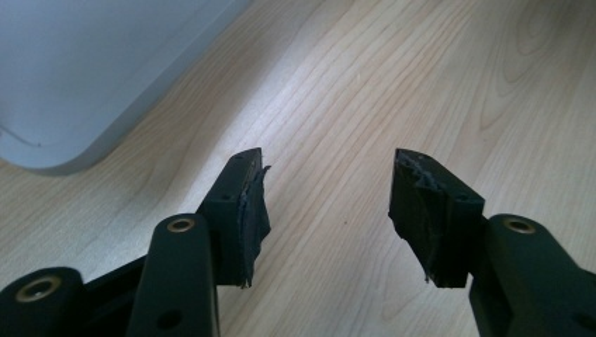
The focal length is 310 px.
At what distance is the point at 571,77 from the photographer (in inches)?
8.62

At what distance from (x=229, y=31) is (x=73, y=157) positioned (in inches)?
4.03

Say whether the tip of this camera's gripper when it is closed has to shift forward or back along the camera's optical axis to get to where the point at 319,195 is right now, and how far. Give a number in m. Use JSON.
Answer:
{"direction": "forward", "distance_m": 0.043}

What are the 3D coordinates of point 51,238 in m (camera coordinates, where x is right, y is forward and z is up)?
(-0.103, 0.126, -0.029)

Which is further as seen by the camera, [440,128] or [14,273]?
[440,128]

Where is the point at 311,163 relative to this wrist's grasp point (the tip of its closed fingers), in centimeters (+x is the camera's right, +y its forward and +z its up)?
(-0.3, 4.7, 0.5)

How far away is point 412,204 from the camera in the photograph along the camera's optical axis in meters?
0.09

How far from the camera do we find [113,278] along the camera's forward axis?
6.5 cm

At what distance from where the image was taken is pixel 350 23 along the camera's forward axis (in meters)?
0.19

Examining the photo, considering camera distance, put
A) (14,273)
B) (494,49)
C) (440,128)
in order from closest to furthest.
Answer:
1. (14,273)
2. (440,128)
3. (494,49)

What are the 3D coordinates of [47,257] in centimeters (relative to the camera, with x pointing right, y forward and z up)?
(-10.3, 12.4, -3.6)

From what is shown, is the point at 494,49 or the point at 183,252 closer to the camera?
the point at 183,252

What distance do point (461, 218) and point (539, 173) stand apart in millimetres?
161

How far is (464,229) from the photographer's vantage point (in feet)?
0.24

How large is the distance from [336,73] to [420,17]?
81 millimetres

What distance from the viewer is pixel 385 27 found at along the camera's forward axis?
0.644 ft

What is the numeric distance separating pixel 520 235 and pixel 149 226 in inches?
5.26

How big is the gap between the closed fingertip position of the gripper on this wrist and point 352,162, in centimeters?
5.6

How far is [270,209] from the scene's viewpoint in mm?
147

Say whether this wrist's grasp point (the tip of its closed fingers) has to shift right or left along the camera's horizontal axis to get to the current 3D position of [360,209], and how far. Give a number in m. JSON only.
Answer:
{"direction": "right", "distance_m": 0.022}

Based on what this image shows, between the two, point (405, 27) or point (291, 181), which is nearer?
point (291, 181)

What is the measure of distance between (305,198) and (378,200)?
39 millimetres

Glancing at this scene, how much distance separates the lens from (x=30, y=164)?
122 mm

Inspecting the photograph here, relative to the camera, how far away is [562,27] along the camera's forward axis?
23.4 cm

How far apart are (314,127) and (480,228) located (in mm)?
106

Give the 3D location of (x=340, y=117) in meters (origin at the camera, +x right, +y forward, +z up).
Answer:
(0.024, 0.170, 0.029)

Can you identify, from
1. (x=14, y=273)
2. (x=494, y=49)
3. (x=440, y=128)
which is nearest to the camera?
(x=14, y=273)
